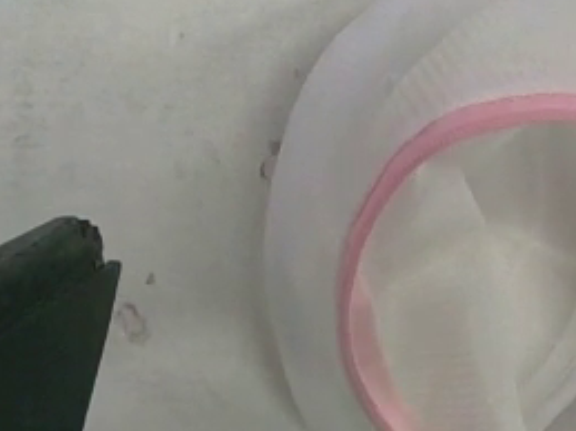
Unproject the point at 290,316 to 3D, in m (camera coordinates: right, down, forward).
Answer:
(0.002, 0.025, 0.251)

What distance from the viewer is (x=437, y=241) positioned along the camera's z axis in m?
0.221

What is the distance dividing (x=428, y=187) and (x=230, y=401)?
9.7cm

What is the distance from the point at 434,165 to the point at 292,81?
88 millimetres

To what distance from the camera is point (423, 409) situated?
23.4 cm

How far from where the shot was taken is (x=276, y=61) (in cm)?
28.1

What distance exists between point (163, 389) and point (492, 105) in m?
0.130

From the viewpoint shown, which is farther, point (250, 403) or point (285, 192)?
point (250, 403)

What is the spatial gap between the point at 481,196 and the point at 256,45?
0.081 meters

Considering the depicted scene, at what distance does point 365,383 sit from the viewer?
21.6 cm

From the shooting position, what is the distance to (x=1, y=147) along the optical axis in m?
0.243

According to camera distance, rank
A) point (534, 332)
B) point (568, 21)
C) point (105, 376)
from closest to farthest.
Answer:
point (568, 21), point (105, 376), point (534, 332)

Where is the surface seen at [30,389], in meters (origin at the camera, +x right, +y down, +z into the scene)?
(-0.031, 0.021, 0.127)

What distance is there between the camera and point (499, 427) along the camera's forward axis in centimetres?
23.5

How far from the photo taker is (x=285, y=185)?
24.6cm

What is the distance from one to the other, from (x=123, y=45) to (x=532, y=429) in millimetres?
179

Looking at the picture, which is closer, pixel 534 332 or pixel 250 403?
pixel 250 403

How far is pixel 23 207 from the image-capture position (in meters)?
0.245

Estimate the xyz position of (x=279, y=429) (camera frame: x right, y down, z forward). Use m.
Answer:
(-0.001, 0.060, 0.281)

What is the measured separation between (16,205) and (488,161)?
131mm

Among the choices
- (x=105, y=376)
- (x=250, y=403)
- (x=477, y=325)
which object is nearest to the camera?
(x=477, y=325)

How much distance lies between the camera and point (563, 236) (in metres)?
0.319
